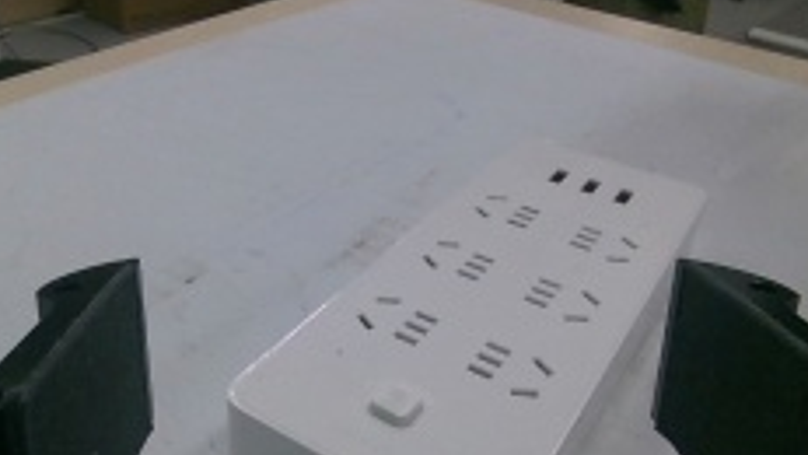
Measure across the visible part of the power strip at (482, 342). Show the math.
Actual span ≈ 8.6 cm
Opposite edges: (368, 274), (596, 410)
Span in the image = sqrt((596 - 368)^2 + (410 - 274)^2) = 265 px
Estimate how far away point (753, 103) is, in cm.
47.6
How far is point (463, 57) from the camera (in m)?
0.521
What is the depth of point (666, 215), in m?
0.301
